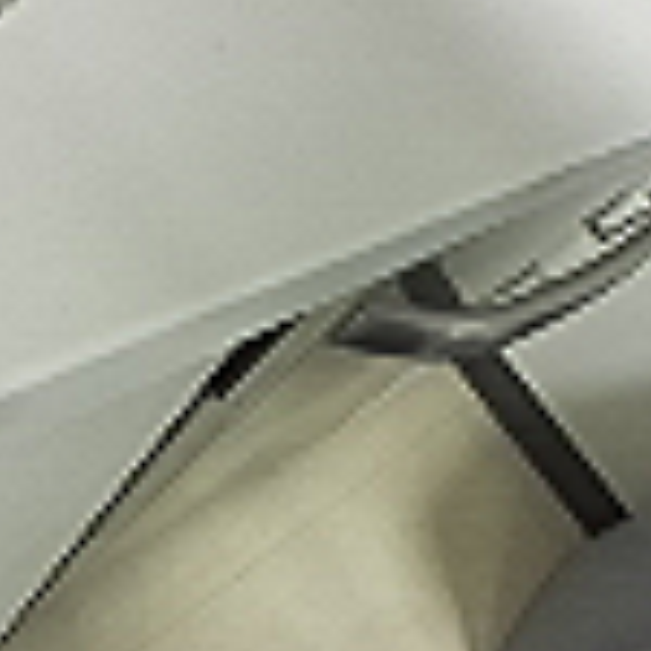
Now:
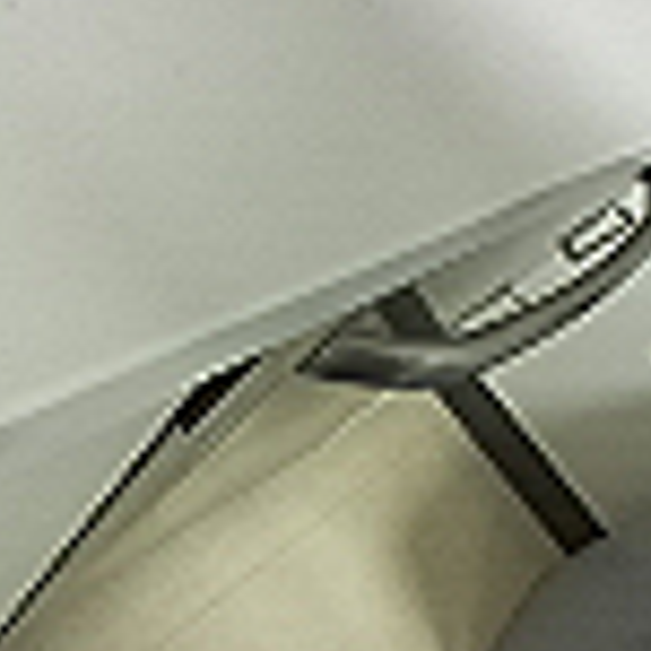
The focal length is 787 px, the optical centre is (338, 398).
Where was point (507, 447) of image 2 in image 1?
[533, 429]
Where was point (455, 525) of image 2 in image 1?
[479, 504]
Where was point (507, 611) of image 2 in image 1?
[529, 591]
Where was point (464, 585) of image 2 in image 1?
[486, 564]
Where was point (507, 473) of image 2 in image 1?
[533, 455]
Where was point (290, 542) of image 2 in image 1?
[315, 518]
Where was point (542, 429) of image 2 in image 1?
[567, 411]
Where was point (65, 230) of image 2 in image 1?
[105, 204]
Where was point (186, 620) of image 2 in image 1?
[212, 592]
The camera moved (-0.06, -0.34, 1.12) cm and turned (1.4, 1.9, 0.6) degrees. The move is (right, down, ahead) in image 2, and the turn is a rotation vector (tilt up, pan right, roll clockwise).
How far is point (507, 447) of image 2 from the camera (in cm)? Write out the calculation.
In image 1: (533, 429)
Lens distortion: small
With the camera's turn undone = (533, 429) rotated by (-1.4, -1.9, -0.6) degrees = (506, 446)
Disparity in x = 506 - 507 = -1 px, too small to triangulate
Depth ≈ 165.8 cm
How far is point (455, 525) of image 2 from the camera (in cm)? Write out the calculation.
In image 1: (479, 504)
Lens distortion: small
With the camera's turn undone = (479, 504) rotated by (-1.4, -1.9, -0.6) degrees = (454, 522)
Disparity in y = 522 - 525 = -3 px, too small to triangulate
Depth ≈ 155.1 cm
